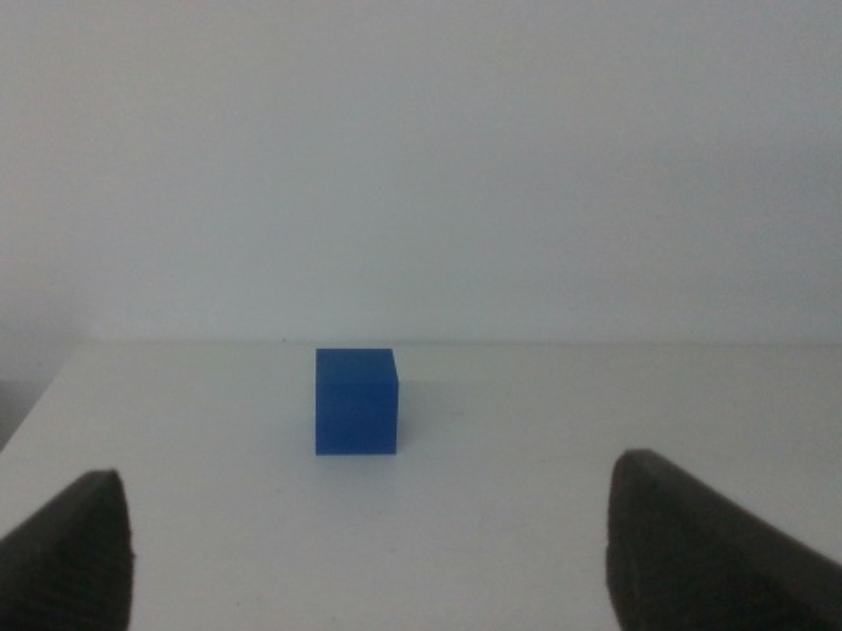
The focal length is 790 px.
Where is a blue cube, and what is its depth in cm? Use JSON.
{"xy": [355, 402], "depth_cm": 47.7}
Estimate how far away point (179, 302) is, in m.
0.640
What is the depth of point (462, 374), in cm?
60.3
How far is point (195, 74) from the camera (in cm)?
57.0
